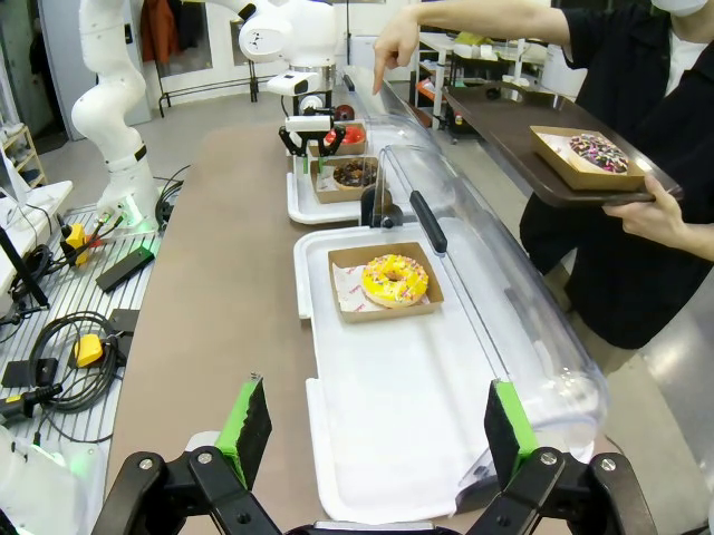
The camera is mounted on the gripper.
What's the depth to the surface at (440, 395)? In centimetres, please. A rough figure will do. 46 centimetres
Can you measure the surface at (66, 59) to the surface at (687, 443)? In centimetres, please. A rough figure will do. 563 centimetres
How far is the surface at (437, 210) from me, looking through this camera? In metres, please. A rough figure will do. 0.41 metres
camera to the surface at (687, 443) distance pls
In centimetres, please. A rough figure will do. 118 centimetres
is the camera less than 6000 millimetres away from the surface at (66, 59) Yes
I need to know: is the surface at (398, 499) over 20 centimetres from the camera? Yes
